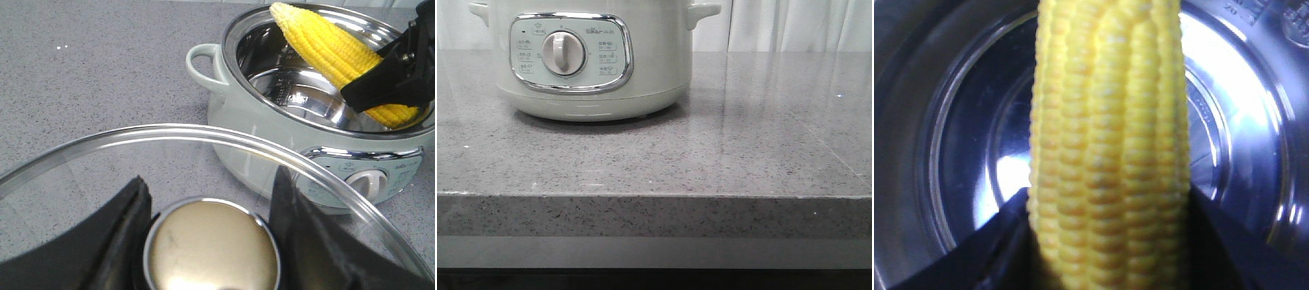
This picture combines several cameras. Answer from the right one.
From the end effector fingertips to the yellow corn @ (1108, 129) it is 4cm.
